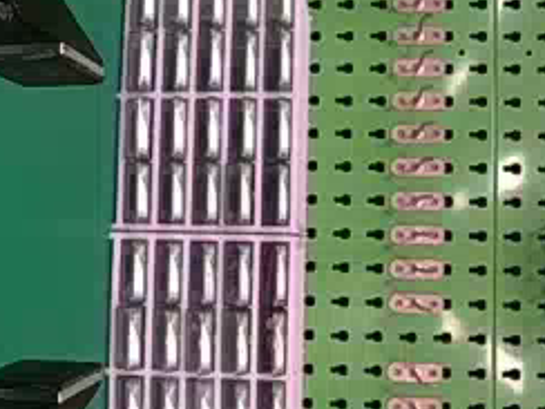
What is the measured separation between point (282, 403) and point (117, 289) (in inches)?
9.36

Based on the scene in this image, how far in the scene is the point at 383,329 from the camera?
68.6 cm

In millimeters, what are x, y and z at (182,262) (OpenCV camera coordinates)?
(-106, 70, 587)

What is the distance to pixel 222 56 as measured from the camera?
0.594 m

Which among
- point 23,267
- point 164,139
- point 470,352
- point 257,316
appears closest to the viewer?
point 23,267

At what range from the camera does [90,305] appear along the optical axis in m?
0.551

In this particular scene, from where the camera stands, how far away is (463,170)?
27.07 inches

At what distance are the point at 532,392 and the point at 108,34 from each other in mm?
732

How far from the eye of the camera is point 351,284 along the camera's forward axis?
2.294ft

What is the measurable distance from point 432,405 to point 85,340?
47.2 centimetres

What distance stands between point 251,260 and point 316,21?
0.396 metres

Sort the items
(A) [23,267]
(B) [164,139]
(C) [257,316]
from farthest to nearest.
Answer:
(B) [164,139] > (C) [257,316] > (A) [23,267]

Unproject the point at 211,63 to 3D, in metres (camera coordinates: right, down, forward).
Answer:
(-0.072, -0.169, 0.596)

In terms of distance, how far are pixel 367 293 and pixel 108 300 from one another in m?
0.349

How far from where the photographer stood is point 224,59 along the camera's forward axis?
1.946 ft

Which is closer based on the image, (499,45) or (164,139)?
(164,139)

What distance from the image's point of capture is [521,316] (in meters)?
0.658

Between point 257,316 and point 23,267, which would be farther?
point 257,316

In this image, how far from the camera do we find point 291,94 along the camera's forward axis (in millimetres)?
579

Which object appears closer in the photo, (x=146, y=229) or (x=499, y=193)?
(x=146, y=229)

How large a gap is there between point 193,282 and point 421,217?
33.8 cm

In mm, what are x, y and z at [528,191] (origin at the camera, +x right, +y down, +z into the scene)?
(373, -20, 671)

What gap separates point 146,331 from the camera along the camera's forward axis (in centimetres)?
57.8
